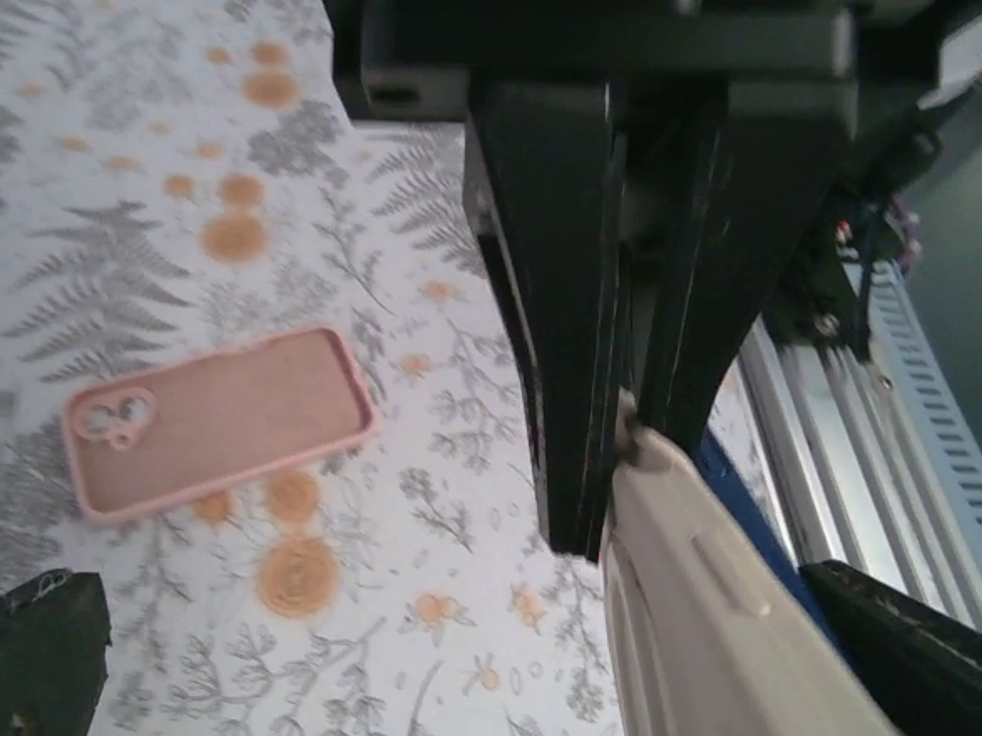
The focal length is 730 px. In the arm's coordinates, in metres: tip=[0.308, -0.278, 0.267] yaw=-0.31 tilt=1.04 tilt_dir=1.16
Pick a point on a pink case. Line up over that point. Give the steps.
Pink case: pixel (218, 422)
Spot straight below the gripper: below the picture
Offset right in the picture ≈ -0.076 m
Offset up in the picture ≈ 0.156 m
Picture right, in the arm's axes = (cos(yaw), sin(yaw)) = (cos(-0.31), sin(-0.31)) = (0.952, -0.305)
Picture up, in the arm's axes = (-sin(yaw), cos(yaw)) = (0.305, 0.952)
Move = offset right * picture right + offset up * picture up = -0.076 * (0.952, -0.305) + 0.156 * (0.305, 0.952) = (-0.025, 0.172) m
Target = tip + move = (0.308, -0.278) + (-0.025, 0.172) = (0.283, -0.106) m
Distance to move = sqrt((-0.025)^2 + 0.172^2) = 0.174 m
Lined up before moving (within 0.02 m)? 0.174 >= 0.02, so no
